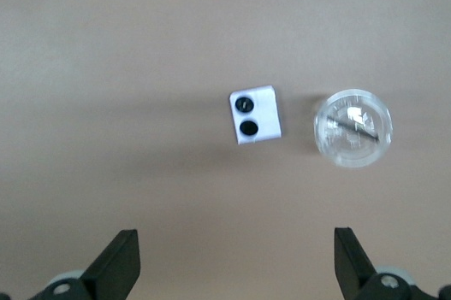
Q: State whether the lavender square phone appears left or right of the gripper.
A: Hmm, right.
Q: Compute the distance along the gripper's forward axis from the finger tips to the lavender square phone. A rough figure will do.
A: 16 inches ahead.
